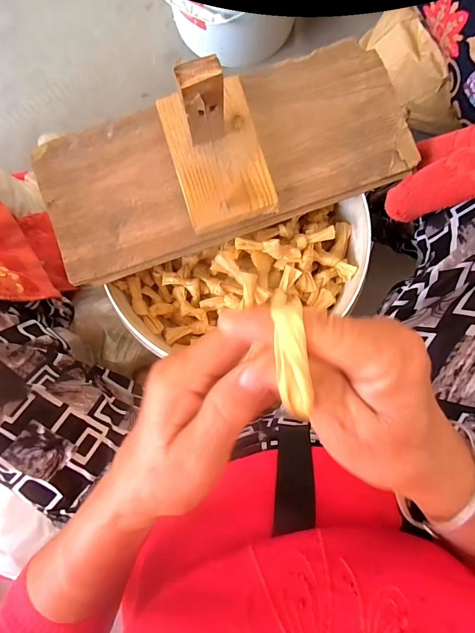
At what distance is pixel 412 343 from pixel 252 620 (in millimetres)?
188

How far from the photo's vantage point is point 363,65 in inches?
14.79

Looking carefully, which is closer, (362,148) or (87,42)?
(362,148)

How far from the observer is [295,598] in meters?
0.212

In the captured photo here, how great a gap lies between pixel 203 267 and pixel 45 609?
34.1 centimetres

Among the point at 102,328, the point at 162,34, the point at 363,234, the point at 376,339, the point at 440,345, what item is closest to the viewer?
the point at 376,339

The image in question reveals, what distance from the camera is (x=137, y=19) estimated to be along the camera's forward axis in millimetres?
751

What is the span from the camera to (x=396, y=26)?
1.944 ft

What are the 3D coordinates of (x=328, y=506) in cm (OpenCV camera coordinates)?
(7.2, 15.0, 27.8)

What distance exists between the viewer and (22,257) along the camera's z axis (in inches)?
17.55

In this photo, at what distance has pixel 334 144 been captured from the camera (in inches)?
14.76

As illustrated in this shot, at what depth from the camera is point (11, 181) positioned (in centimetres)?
53.5

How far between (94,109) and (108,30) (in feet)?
0.642

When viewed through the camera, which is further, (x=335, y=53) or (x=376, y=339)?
(x=335, y=53)

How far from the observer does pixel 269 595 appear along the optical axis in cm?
21.9

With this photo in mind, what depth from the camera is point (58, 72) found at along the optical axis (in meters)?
0.750

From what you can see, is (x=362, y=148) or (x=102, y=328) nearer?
(x=362, y=148)

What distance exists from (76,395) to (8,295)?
5.27 inches

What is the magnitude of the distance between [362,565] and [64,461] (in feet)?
0.939

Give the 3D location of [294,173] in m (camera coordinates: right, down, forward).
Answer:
(0.061, -0.151, 0.372)

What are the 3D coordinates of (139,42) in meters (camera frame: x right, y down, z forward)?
(-0.206, -0.578, 0.744)

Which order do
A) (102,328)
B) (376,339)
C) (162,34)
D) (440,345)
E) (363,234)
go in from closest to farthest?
(376,339) < (440,345) < (363,234) < (102,328) < (162,34)
